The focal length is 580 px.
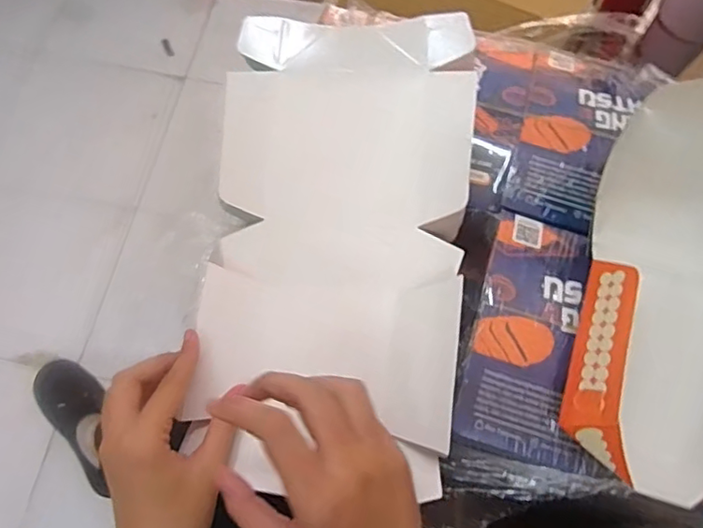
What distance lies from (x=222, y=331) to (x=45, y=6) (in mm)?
1642

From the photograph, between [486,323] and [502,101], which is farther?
[502,101]

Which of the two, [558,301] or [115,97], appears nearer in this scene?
[558,301]

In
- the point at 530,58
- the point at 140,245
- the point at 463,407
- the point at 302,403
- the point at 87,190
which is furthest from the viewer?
the point at 87,190

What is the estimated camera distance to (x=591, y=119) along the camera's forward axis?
1.463ft

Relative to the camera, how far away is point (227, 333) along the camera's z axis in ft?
1.273

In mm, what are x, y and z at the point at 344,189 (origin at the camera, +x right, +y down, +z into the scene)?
(-5, -53, 415)

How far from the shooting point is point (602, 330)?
1.133ft

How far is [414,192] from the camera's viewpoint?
40.1 cm

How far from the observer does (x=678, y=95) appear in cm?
34.9

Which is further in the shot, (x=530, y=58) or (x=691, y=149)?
(x=530, y=58)

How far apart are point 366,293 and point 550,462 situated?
0.152 m

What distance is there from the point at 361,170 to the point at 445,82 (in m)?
0.081

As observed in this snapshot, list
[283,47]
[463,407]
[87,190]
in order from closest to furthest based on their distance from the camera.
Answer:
[463,407], [283,47], [87,190]

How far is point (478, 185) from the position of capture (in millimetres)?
423

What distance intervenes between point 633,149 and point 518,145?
8.6 cm

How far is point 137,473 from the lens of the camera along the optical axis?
1.057ft

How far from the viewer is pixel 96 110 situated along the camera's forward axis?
61.89 inches

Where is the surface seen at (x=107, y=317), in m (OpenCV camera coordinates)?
(-0.546, 0.121, 1.276)

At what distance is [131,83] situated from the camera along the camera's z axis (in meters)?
1.587

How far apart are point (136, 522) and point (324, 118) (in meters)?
0.290

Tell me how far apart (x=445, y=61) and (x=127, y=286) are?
1.093 m

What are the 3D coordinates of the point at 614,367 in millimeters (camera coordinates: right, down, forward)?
(147, 58, 331)
